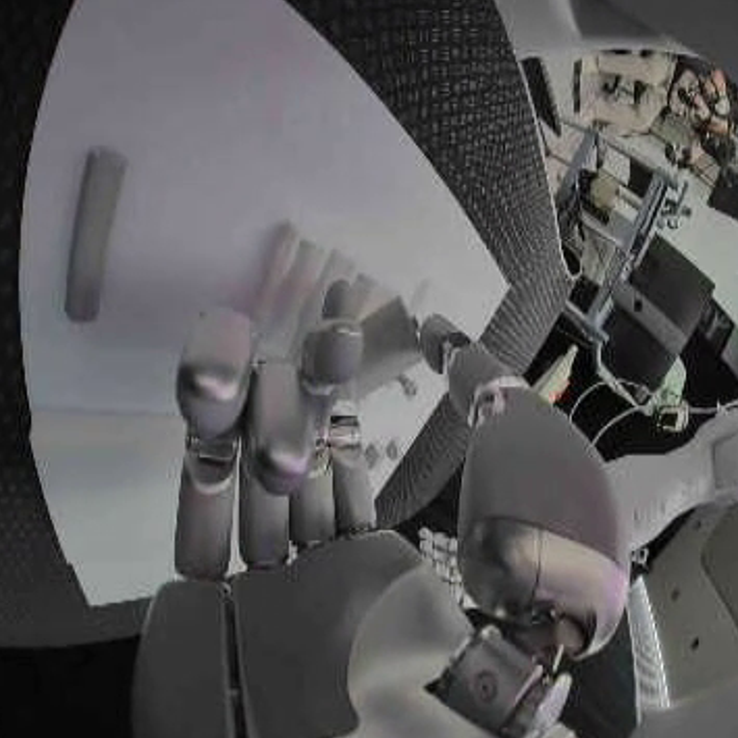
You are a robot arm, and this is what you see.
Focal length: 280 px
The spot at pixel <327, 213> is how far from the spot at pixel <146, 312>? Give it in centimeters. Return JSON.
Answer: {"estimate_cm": 9.5}
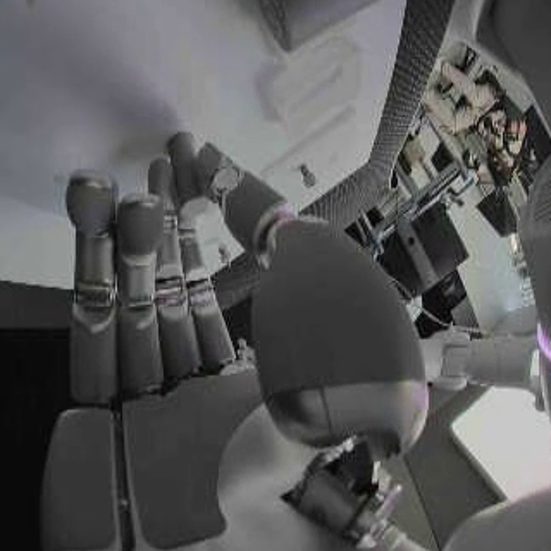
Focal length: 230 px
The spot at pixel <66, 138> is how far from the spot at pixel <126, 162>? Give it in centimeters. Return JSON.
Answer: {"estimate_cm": 4.2}
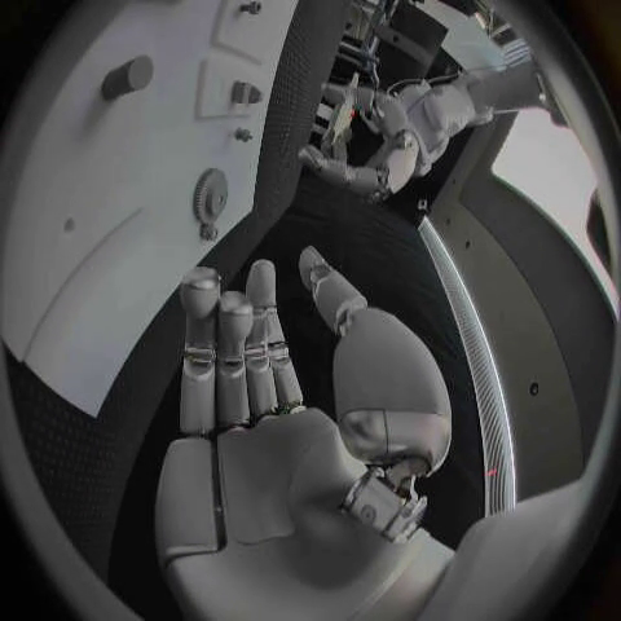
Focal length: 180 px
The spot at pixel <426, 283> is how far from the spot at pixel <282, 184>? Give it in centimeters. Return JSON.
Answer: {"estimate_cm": 165.3}
